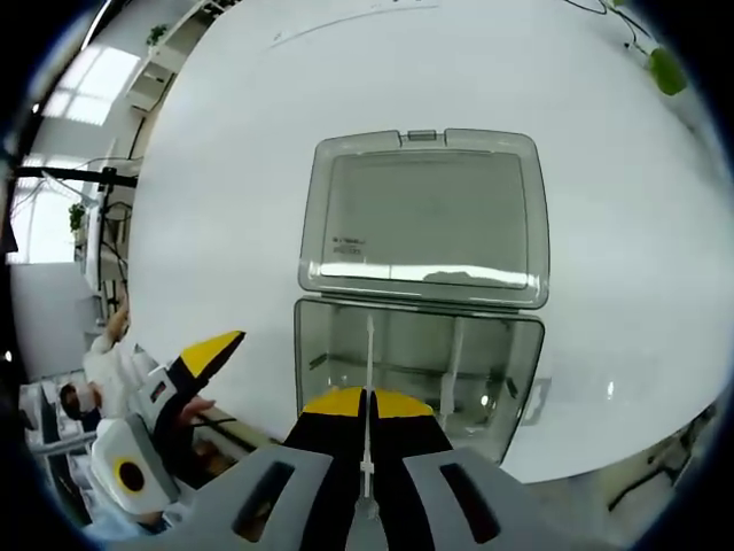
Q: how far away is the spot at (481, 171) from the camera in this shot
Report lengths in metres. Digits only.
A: 0.14
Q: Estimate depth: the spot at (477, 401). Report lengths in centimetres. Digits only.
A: 16
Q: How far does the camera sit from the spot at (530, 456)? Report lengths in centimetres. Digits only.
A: 15
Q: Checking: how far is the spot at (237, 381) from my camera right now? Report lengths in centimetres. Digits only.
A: 25
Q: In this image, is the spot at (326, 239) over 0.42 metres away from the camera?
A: No
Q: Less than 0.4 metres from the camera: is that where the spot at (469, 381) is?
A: Yes
